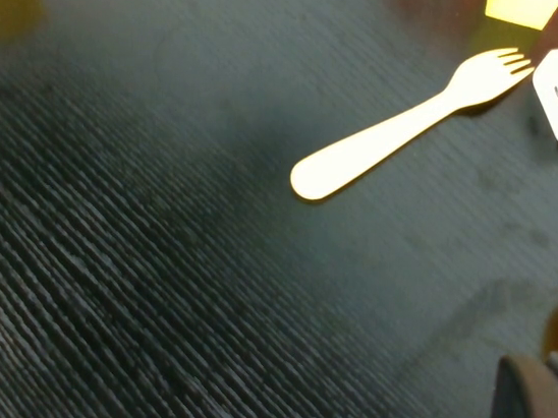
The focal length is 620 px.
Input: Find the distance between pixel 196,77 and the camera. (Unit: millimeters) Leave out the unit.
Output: 347
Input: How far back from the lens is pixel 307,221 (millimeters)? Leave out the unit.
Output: 320
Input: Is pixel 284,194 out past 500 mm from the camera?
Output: no
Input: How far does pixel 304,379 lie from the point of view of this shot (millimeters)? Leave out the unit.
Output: 287
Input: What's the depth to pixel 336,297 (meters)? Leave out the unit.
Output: 0.305
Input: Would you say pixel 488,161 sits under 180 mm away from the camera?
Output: no
